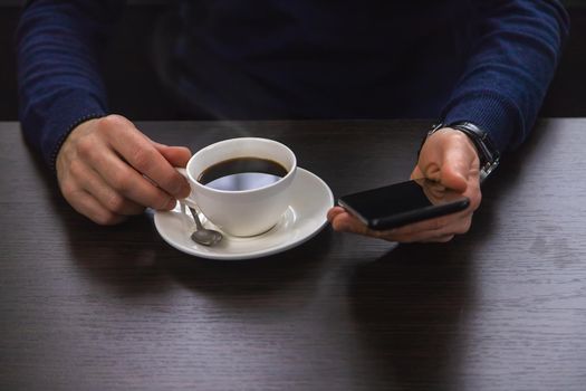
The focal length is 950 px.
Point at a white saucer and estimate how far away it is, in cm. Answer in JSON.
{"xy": [261, 244], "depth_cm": 85.1}
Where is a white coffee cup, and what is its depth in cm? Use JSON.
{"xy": [242, 201], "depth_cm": 82.4}
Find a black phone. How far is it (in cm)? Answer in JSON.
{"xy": [403, 203], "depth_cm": 80.4}
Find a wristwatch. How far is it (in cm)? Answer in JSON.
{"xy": [479, 143], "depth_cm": 93.0}
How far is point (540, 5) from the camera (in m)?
1.127
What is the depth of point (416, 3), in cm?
119.0
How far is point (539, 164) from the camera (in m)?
0.970
